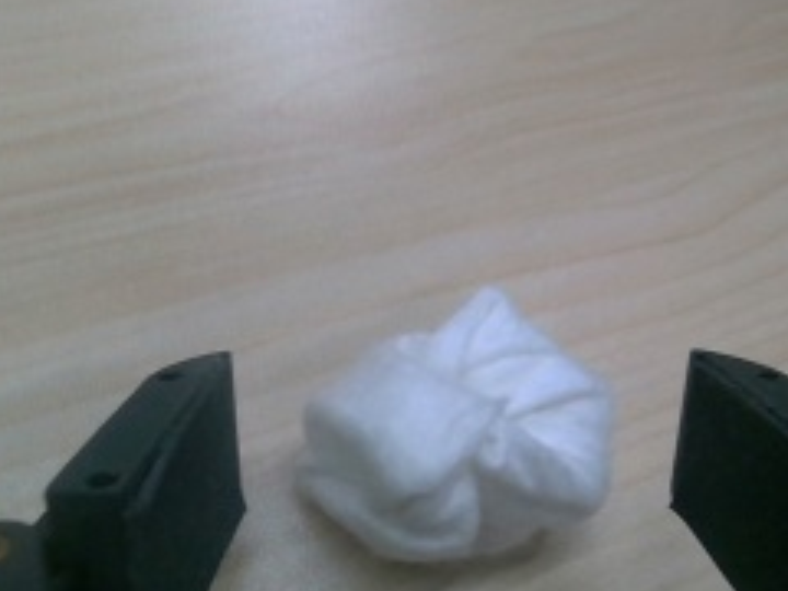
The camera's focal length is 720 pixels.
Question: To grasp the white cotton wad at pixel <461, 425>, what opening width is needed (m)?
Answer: 0.050m, roughly.

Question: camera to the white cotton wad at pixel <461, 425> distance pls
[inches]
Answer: It's roughly 3.8in from the lens.

